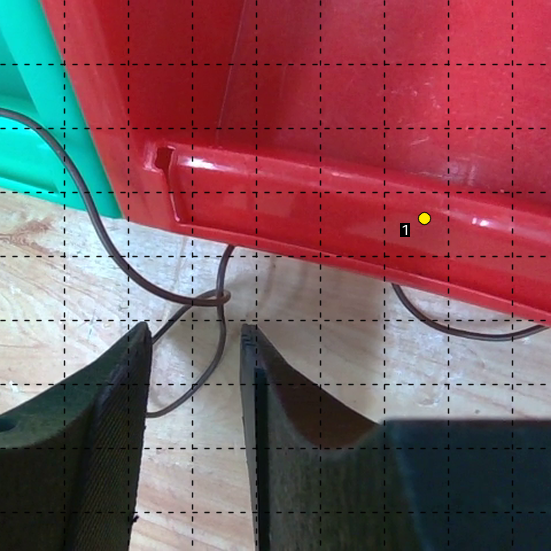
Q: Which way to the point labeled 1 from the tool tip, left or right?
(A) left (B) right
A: B
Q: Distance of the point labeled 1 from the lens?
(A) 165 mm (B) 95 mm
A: B
